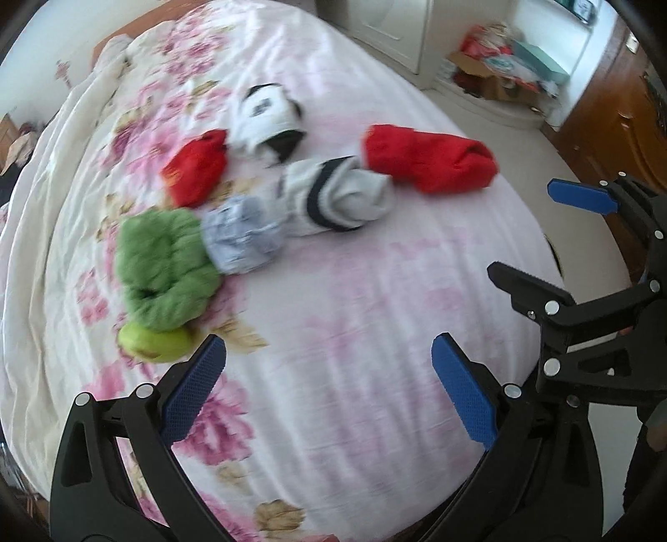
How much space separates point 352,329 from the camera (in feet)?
0.61

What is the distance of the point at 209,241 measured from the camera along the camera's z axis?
0.18 meters

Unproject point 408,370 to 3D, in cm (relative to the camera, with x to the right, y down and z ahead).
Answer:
(6.0, 7.9, 17.3)

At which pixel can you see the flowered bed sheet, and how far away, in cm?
(354, 334), 18.6 cm

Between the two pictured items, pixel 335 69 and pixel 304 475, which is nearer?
pixel 304 475

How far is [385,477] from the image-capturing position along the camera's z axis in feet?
0.46

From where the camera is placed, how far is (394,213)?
21.5 cm

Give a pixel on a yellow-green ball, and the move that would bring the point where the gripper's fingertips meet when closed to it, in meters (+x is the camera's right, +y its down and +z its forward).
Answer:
(154, 344), offset (-0.127, 0.024, 0.019)

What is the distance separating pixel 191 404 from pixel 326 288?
139mm

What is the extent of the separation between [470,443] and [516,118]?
1.36 meters

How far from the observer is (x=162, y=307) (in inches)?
6.26

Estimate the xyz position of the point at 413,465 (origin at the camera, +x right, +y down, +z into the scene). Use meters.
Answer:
(0.066, 0.155, 0.143)

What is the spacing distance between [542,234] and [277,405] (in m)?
0.31

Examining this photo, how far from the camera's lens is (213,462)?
0.15 m

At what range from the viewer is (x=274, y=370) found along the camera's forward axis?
178 millimetres

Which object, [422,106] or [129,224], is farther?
[422,106]

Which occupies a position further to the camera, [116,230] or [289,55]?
[289,55]

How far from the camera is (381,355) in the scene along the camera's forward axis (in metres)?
0.18

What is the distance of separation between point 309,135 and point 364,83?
13.2 cm
